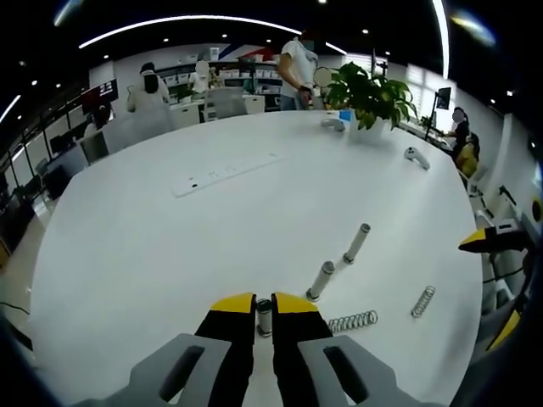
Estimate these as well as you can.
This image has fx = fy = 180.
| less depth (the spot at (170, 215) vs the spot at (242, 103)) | the spot at (170, 215) |
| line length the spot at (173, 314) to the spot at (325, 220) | 9.5 inches |
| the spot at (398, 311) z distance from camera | 5.6 inches |
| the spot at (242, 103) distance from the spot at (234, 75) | 127.1 inches |
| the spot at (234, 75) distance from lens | 161.8 inches |
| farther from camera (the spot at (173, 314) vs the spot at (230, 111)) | the spot at (230, 111) |
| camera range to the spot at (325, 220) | 10.4 inches |
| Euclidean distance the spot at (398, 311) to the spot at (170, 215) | 13.9 inches |
